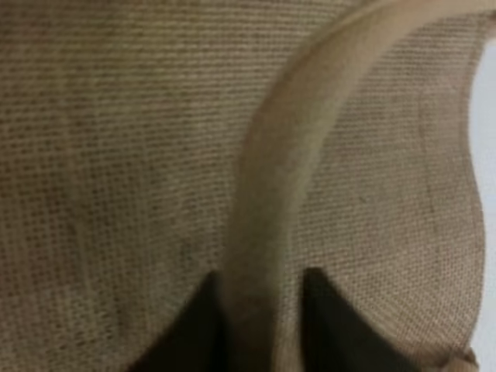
Q: How far is the fingertip position from the coarse weave at [109, 155] in centimetres? Return JSON.
A: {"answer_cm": 5.8}
